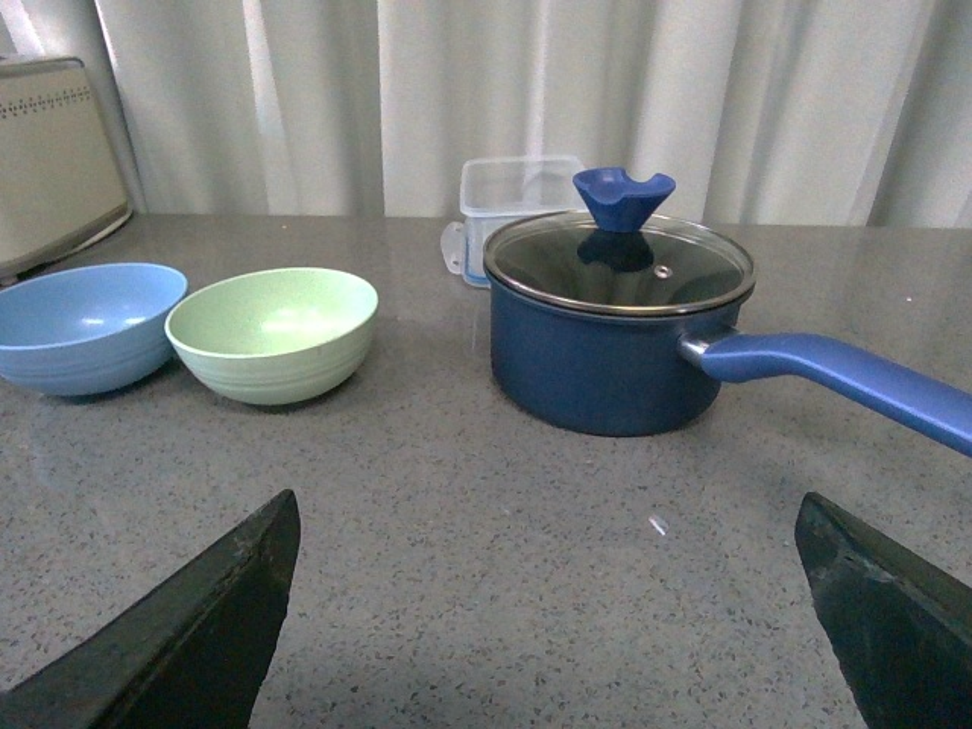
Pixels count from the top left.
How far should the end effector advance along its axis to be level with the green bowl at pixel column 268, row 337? 322 mm
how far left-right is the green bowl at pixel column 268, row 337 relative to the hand left 170 mm
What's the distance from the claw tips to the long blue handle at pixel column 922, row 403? 210 mm
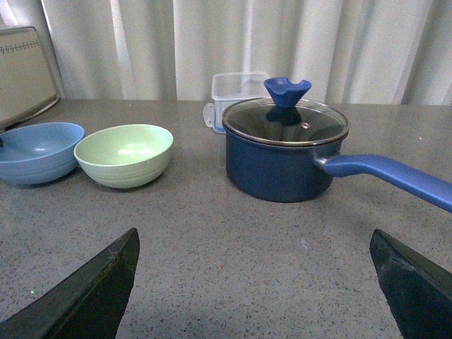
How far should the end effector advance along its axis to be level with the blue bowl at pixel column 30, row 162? 235 mm
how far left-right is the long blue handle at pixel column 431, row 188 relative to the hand right 162 mm
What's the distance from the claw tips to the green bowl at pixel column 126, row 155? 389 mm
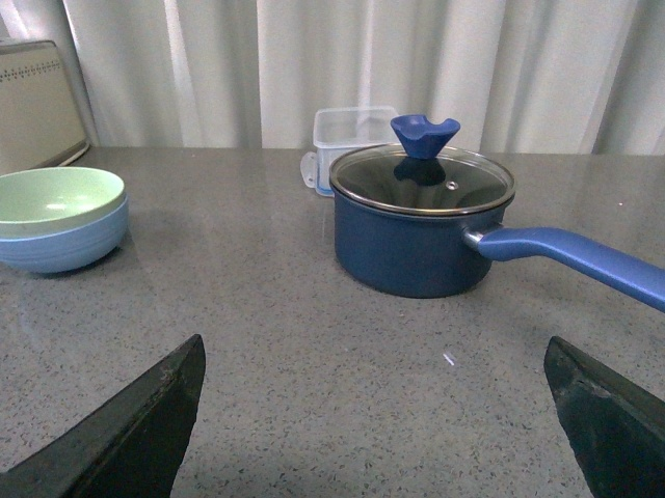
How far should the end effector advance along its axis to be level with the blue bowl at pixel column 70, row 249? 244 mm
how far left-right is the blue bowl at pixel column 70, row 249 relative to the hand left 245 mm
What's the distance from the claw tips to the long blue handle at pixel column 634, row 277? 210 mm
